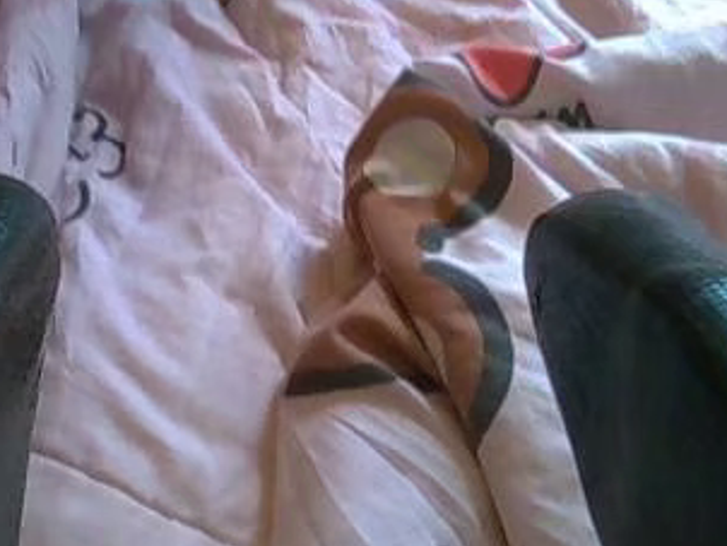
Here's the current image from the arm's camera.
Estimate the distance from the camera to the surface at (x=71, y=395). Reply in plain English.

The distance from the camera to the surface at (x=71, y=395) is 14.7 in.

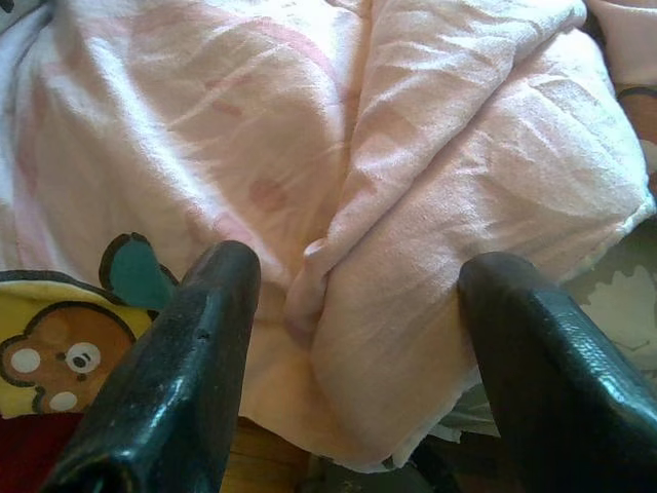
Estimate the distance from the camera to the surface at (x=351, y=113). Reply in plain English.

The distance from the camera to the surface at (x=351, y=113) is 5.5 in.

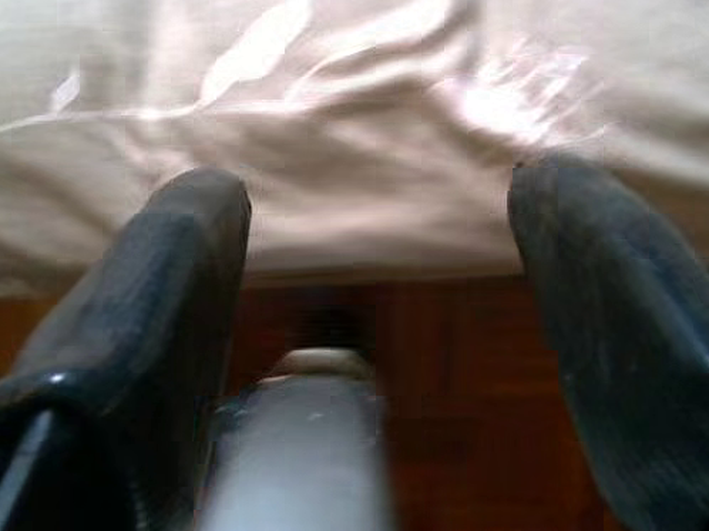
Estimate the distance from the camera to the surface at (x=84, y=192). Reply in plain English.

The distance from the camera to the surface at (x=84, y=192) is 10.4 in.

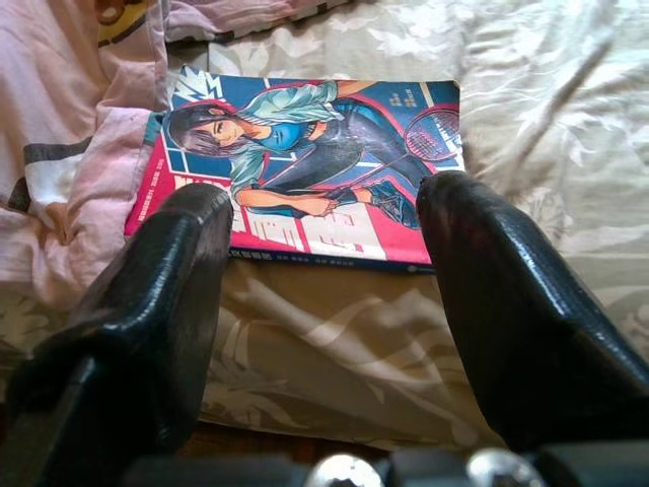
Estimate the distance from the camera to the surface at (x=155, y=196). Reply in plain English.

The distance from the camera to the surface at (x=155, y=196) is 10.1 in.

